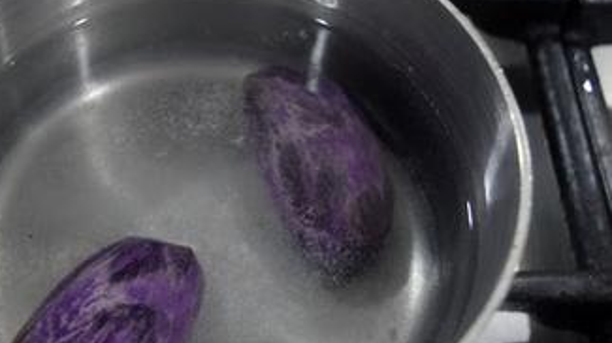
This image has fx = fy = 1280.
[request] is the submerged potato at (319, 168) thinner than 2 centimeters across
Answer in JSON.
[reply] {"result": false}
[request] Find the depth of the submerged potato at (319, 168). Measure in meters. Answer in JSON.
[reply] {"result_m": 0.425}
